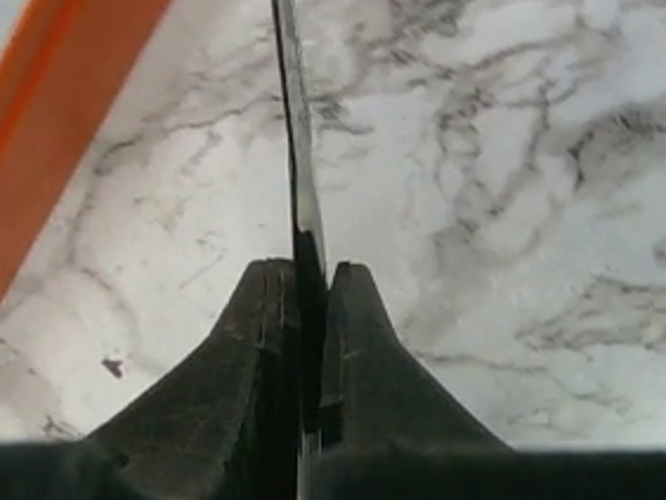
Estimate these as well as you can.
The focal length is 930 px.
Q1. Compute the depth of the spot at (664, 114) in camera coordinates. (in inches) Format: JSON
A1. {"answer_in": 8.4}

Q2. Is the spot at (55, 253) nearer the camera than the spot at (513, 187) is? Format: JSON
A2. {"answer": false}

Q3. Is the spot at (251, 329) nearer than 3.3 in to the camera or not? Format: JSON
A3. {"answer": false}

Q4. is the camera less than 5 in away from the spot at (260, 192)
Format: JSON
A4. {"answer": false}

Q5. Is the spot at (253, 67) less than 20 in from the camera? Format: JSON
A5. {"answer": true}

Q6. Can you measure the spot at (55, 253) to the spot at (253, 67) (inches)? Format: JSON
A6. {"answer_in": 3.4}

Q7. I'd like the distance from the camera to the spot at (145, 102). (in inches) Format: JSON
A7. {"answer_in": 9.9}

